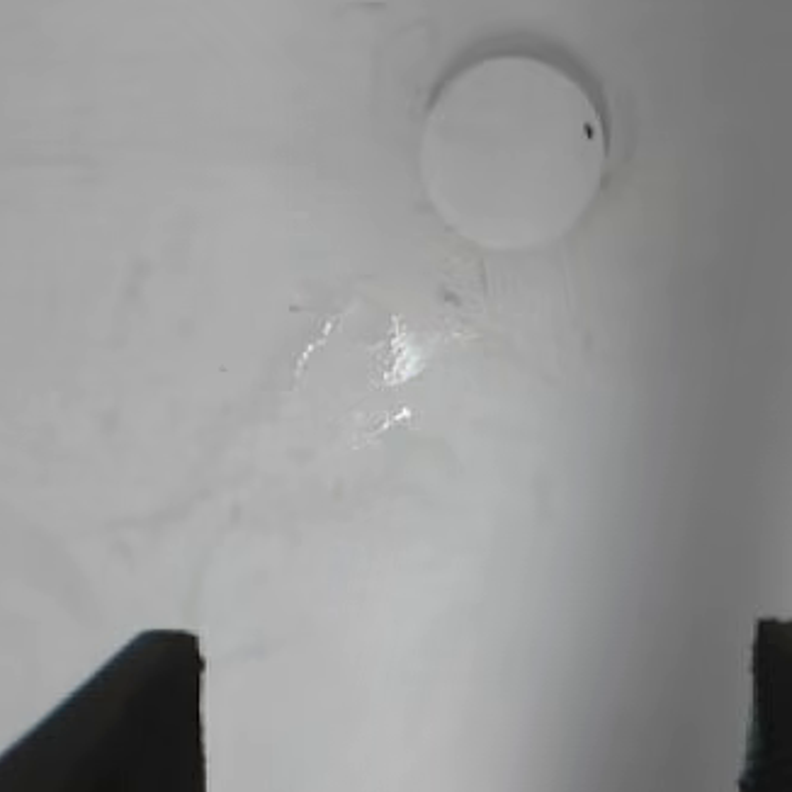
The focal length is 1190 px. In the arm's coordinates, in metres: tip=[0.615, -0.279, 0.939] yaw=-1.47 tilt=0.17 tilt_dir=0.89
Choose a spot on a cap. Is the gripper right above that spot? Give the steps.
Cap: at (518, 149)
Spot straight below the gripper: (549, 370)
Gap right in the image ≈ -0.007 m
Gap up in the image ≈ 0.049 m
Image right, in the arm's axes = (cos(yaw), sin(yaw)) = (cos(-1.47), sin(-1.47)) = (0.101, -0.995)
Image up, in the arm's axes = (-sin(yaw), cos(yaw)) = (0.995, 0.101)
Move = gap right × image right + gap up × image up = -0.007 × (0.101, -0.995) + 0.049 × (0.995, 0.101) = (0.048, 0.012) m
Goal = tip + move = (0.615, -0.279) + (0.048, 0.012) = (0.663, -0.267) m
Distance to move = √(0.048² + 0.012²) = 0.049 m
Lined up (within 0.02 m)? 0.049 ≥ 0.02, so no
